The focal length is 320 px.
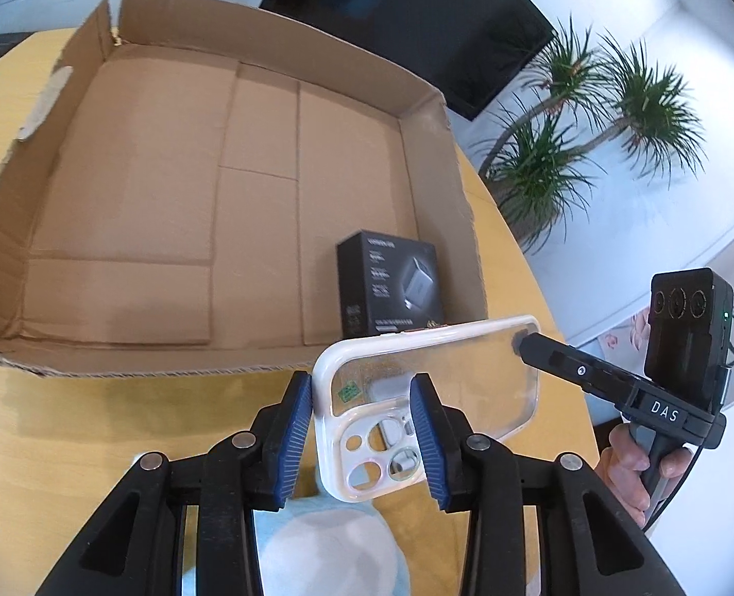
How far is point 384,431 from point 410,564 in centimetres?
22.1

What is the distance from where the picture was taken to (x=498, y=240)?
27.65 inches

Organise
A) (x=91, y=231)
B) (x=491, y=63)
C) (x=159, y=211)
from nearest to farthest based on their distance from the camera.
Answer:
(x=91, y=231)
(x=159, y=211)
(x=491, y=63)

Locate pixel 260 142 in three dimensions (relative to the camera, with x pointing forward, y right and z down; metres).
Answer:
(0.302, -0.113, -0.167)

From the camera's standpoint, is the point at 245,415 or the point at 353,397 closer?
the point at 353,397

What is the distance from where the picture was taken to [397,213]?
39.7 centimetres

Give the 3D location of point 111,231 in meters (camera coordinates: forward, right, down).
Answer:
(0.198, -0.211, -0.055)

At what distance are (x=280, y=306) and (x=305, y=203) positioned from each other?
11.7 centimetres

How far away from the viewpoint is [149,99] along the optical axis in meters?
0.227

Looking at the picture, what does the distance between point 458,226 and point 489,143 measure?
148.0 cm

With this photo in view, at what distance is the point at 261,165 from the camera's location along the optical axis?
0.301 metres

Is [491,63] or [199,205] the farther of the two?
[491,63]

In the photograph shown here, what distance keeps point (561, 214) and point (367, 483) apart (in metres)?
1.920

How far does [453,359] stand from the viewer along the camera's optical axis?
0.169m

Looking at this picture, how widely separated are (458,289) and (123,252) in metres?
0.333

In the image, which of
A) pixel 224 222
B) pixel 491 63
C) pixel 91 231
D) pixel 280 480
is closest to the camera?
pixel 280 480

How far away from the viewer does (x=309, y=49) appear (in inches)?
11.83

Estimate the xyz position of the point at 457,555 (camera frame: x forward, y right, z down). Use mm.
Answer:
(260, 103, 286)

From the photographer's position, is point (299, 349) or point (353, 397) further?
point (299, 349)

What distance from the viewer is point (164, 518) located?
0.158ft

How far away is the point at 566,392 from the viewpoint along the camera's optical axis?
57.6cm

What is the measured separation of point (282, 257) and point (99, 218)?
181 millimetres

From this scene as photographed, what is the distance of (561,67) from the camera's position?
3.053ft
